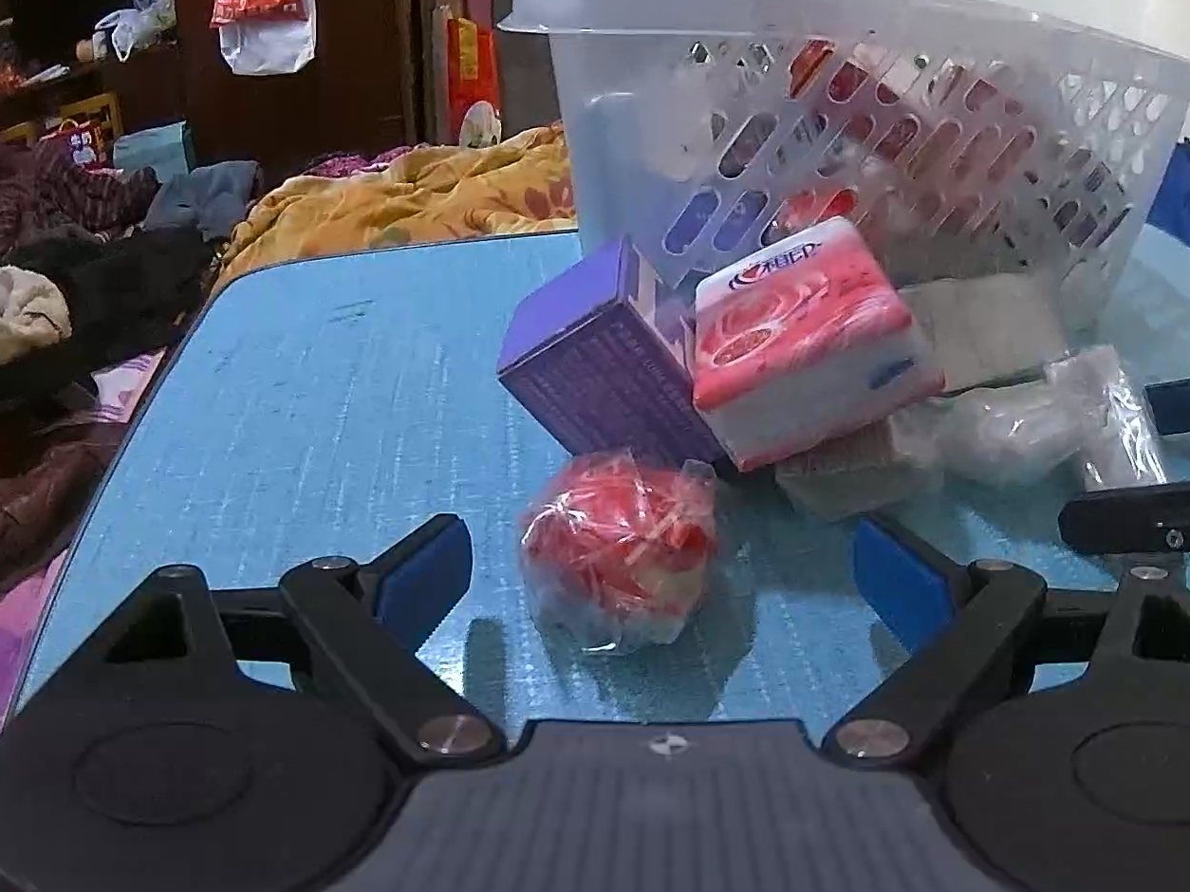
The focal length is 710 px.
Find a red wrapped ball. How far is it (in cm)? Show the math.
Position in the image: (620, 550)
Edge pixels: (519, 554), (717, 549)
Size in the image = sqrt((717 - 519)^2 + (554 - 549)^2) = 198 px
Real size: about 4.0 cm
Distance = focal length * real size / size in the image = 710 * 4.0 / 198 = 14.3 cm
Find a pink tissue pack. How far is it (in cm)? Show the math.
Position in the image: (805, 337)
Edge pixels: (692, 398), (902, 294)
Size in the image = sqrt((902 - 692)^2 + (398 - 294)^2) = 234 px
Real size: about 5.4 cm
Distance = focal length * real size / size in the image = 710 * 5.4 / 234 = 16.4 cm
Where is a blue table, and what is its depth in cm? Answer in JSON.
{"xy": [330, 403], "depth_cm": 22.9}
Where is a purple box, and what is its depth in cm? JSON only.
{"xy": [596, 375], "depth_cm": 16.7}
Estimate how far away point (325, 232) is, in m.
0.971
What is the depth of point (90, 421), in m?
0.639
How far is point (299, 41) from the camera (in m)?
1.845
